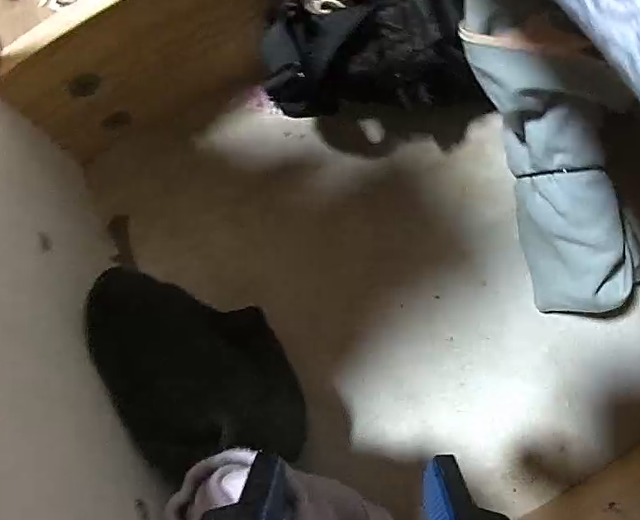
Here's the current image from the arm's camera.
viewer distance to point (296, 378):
17.7 cm
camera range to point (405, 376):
17.6 cm
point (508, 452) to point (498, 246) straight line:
7.7 cm
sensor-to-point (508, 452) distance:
16.4 cm
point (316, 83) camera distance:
17.0 cm
